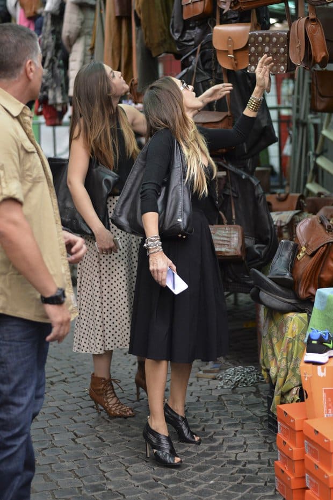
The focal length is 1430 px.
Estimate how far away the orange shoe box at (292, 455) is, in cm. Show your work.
Opposite edges: (277, 434), (303, 476)
Physical span ≈ 21.1 cm
Span in pixels = √((303 − 277)² + (476 − 434)²) = 49 px
Depth = focal length × physical span ÷ span in pixels = 1430 × 21.1 ÷ 49 = 615.8 cm
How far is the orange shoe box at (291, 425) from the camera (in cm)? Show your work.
Opposite edges: (295, 402), (297, 448)
Physical span ≈ 19.8 cm
Span in pixels = √((297 − 295)² + (448 − 402)²) = 46 px
Depth = focal length × physical span ÷ span in pixels = 1430 × 19.8 ÷ 46 = 615.5 cm
